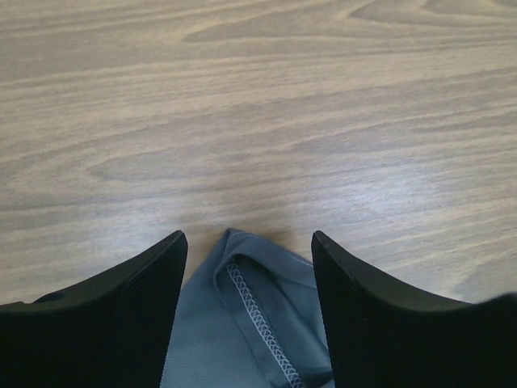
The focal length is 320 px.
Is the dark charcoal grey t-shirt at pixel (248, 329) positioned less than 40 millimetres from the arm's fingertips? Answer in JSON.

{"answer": false}

